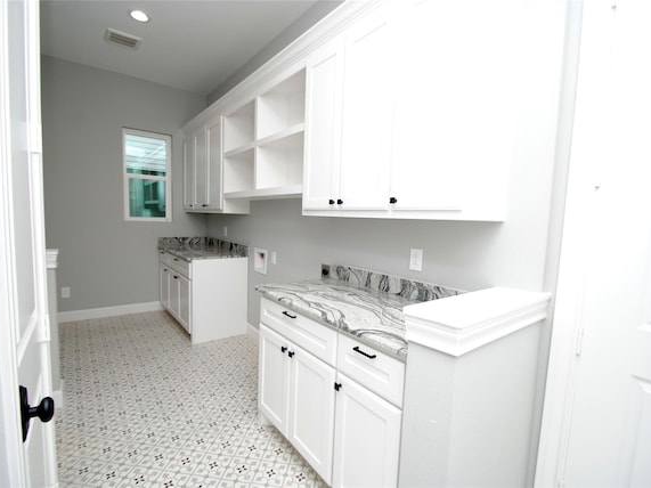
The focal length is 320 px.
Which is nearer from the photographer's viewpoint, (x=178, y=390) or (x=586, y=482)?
(x=586, y=482)

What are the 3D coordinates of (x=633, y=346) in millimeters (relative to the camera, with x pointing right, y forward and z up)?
(1121, 1203, -372)

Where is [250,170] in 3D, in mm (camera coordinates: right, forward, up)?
(-822, 3485, 800)

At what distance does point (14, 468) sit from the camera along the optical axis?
0.47 m

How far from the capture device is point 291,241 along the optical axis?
2919 mm

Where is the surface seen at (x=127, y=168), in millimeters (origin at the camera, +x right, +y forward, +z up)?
(-2562, 4096, 978)

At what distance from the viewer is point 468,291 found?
162 cm

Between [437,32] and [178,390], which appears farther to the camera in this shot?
[178,390]

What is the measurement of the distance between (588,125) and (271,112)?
213cm

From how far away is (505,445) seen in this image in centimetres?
132

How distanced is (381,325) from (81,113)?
4.30 m

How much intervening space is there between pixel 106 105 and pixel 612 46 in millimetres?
4649

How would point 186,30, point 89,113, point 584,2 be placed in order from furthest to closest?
point 89,113, point 186,30, point 584,2

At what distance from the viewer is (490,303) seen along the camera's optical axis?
1217 millimetres

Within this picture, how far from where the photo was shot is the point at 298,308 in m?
1.68

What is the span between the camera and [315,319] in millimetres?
1582

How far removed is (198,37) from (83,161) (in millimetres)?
2074

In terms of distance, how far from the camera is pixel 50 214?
361 cm

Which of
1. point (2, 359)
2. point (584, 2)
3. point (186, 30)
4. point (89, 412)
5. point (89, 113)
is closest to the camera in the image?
point (2, 359)

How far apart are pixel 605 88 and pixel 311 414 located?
1864 mm

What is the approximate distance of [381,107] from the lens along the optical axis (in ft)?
5.33

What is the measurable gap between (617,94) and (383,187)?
0.93 metres

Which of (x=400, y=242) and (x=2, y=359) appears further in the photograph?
(x=400, y=242)
